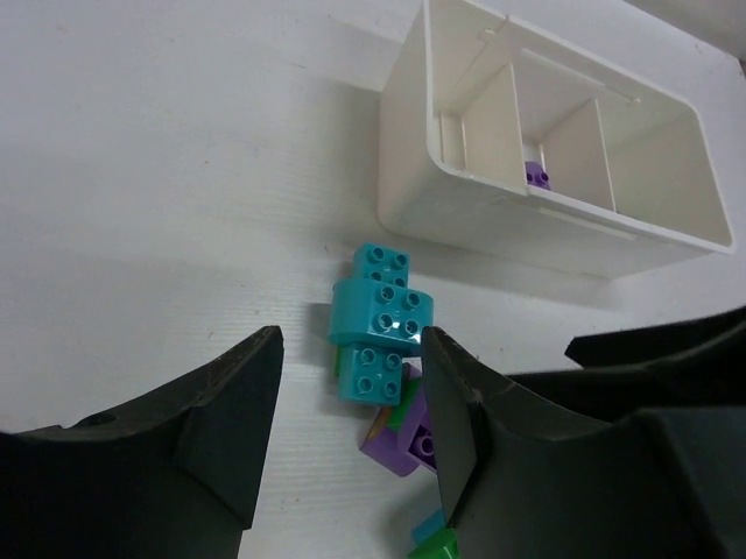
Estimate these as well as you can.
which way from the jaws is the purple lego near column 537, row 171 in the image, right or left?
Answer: right
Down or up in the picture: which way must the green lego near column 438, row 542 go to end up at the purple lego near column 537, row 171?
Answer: up
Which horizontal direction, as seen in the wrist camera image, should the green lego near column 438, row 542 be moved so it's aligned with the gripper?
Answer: left
